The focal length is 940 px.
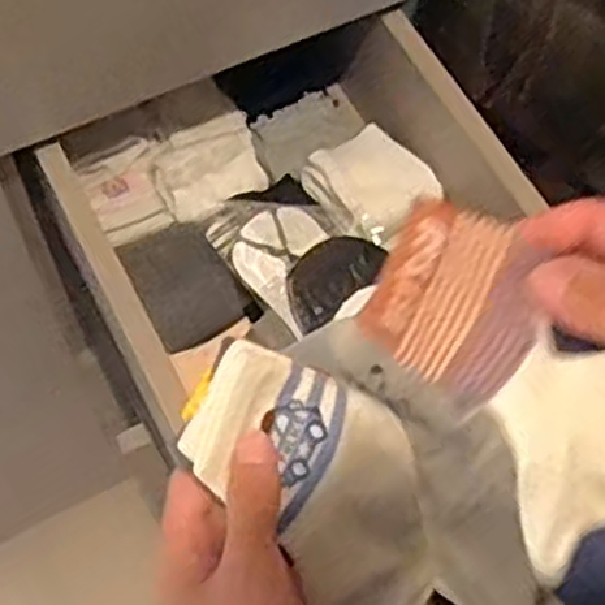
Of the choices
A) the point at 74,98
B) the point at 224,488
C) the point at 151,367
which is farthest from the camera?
the point at 74,98

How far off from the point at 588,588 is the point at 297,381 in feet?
0.795

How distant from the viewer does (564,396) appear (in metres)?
0.356

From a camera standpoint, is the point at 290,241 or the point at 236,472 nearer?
the point at 236,472

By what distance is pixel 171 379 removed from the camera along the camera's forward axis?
0.612 m

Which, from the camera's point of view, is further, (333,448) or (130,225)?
(130,225)

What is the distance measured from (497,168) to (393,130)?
15.4 centimetres

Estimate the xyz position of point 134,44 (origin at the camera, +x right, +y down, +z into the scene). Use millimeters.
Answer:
(-152, -233, 836)

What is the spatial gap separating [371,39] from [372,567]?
1.533ft

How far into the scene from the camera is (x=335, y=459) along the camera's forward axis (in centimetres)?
43.3

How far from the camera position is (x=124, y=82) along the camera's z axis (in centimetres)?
85.5

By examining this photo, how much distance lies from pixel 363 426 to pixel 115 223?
37.4 centimetres

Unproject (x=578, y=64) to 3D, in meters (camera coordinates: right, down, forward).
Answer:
(0.352, -0.304, 1.191)

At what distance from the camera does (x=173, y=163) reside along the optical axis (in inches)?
30.94

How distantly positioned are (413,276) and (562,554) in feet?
0.387

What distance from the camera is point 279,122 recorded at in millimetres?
798

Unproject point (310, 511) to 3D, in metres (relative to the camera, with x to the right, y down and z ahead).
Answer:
(0.003, 0.095, 0.431)

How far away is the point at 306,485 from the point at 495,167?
0.352m

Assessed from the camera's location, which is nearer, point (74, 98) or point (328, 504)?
point (328, 504)

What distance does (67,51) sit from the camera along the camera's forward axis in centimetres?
83.2

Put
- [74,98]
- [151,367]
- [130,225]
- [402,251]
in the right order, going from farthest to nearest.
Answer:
[74,98] → [130,225] → [151,367] → [402,251]

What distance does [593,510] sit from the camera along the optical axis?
368 mm

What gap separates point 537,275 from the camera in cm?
36.6
